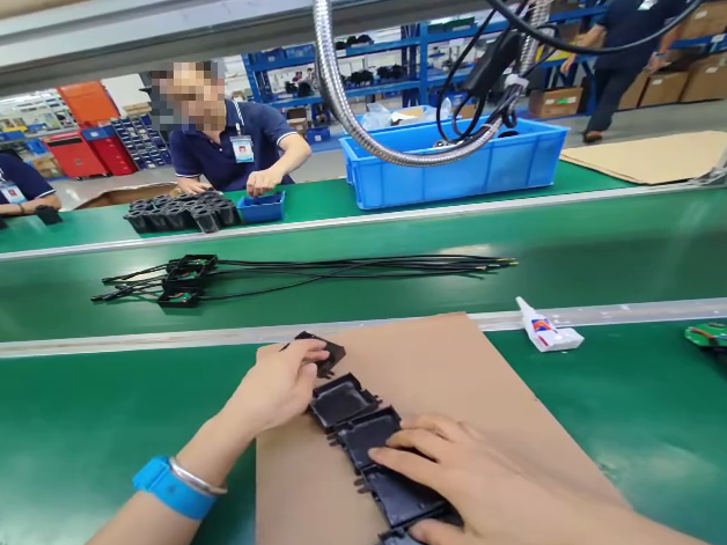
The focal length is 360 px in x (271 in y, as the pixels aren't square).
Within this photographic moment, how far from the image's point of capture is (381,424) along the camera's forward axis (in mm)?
383

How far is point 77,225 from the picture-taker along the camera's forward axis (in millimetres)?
1335

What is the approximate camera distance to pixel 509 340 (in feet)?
1.59

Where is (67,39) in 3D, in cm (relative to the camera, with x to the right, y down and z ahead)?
(-24.0, -25.2, 24.8)

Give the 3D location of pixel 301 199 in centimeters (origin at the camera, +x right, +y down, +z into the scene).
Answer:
(-19.8, -30.9, 111.0)

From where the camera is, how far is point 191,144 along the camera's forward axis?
1198 mm

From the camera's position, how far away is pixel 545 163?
0.90m

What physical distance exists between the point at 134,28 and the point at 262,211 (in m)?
0.66

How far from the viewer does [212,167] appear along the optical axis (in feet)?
4.11

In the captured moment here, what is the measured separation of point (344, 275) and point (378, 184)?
0.36 meters

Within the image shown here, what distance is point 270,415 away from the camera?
31.3 cm

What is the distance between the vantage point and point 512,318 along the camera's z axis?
0.52 metres

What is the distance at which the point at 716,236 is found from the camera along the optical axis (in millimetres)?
1005

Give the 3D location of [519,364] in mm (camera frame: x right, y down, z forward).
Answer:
(173, 138, 451)

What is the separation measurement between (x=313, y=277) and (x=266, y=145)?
817 mm
